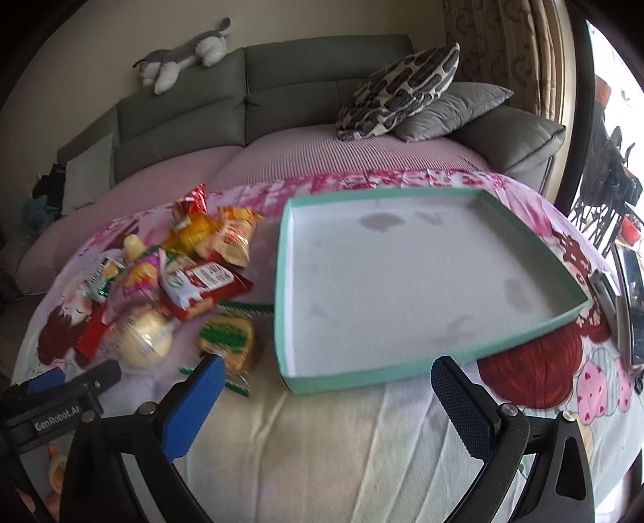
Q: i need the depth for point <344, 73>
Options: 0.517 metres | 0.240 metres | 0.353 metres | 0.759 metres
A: 0.759 metres
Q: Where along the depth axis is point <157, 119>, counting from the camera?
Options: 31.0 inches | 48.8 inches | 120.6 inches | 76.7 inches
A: 31.0 inches
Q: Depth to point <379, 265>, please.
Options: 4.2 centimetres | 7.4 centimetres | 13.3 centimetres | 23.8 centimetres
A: 23.8 centimetres
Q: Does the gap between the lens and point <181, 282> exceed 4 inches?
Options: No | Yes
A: Yes
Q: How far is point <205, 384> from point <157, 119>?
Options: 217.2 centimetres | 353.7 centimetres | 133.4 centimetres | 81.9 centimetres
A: 133.4 centimetres
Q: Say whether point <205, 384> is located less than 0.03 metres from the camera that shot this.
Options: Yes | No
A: No
